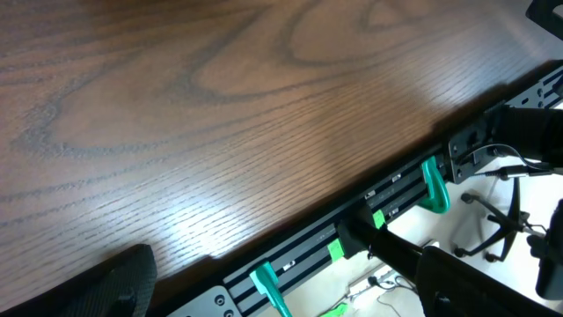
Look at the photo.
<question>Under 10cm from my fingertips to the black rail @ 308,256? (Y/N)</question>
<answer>N</answer>
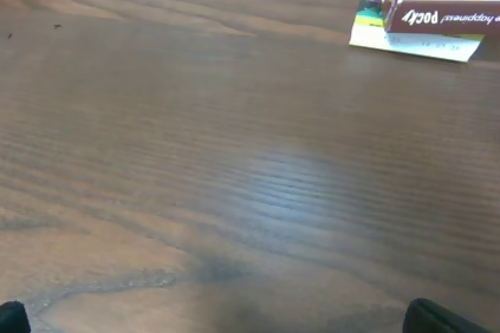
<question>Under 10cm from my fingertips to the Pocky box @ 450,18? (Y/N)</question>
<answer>N</answer>
